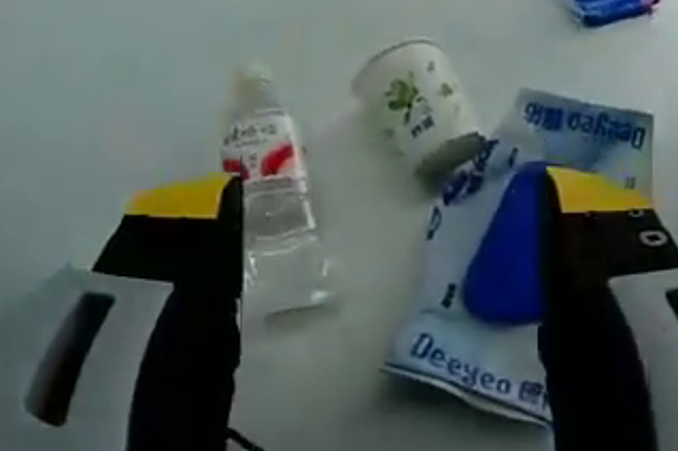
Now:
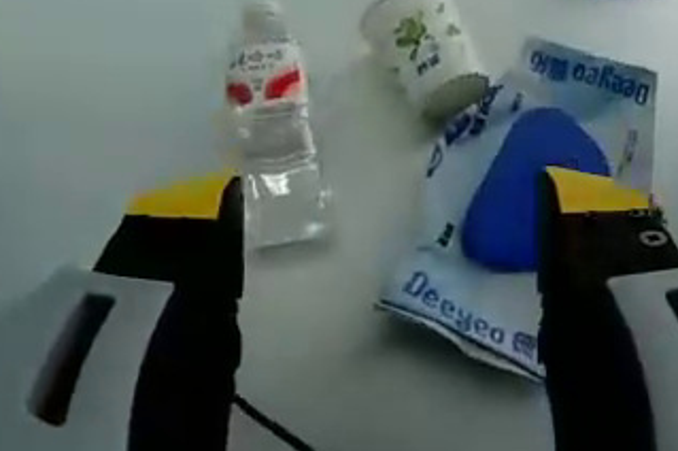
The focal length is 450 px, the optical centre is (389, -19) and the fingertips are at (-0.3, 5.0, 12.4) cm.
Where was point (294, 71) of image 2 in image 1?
[288, 145]
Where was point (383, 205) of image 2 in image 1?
[385, 270]
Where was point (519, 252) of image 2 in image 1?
[522, 300]
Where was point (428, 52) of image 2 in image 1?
[421, 114]
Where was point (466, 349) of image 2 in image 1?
[473, 403]
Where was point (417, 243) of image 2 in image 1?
[421, 306]
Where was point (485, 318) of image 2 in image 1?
[491, 371]
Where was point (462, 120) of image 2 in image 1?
[459, 178]
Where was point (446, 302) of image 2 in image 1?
[453, 360]
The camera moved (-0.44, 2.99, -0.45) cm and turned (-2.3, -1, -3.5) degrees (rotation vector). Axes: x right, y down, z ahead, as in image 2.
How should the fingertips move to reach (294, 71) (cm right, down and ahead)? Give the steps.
In image 1: (288, 145)
Lens distortion: too large to triangulate
Depth ≈ 25.9 cm
Right of the camera ≈ -5.7 cm
Down from the camera ≈ 5.3 cm
Offset = (right, down, depth) - fingertips = (-5.7, 5.3, 25.9) - (-0.3, 5.0, 12.4) = (-5.4, 0.3, 13.5) cm
Between the fingers? no
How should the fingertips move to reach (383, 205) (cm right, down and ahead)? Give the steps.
In image 1: (385, 270)
Lens distortion: too large to triangulate
Depth ≈ 24.4 cm
Right of the camera ≈ -0.4 cm
Down from the camera ≈ 13.3 cm
Offset = (right, down, depth) - fingertips = (-0.4, 13.3, 24.4) - (-0.3, 5.0, 12.4) = (-0.1, 8.3, 12.0) cm
Between the fingers? no
